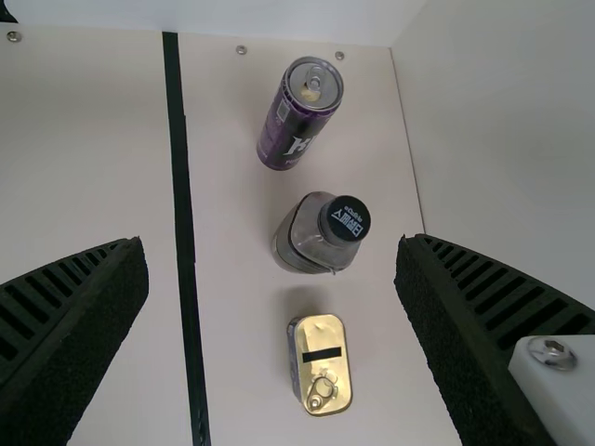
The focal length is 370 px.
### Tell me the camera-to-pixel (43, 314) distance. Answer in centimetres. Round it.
Roughly 8 cm

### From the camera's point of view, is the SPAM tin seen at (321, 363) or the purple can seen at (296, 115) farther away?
The SPAM tin

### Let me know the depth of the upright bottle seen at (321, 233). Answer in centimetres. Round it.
Roughly 30 cm

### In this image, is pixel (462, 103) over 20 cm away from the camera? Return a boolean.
True

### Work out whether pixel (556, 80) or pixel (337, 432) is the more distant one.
Pixel (337, 432)

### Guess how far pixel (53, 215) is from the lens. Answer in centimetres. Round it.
Roughly 38 cm

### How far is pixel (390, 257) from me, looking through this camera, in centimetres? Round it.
Roughly 48 cm

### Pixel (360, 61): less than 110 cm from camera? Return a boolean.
True

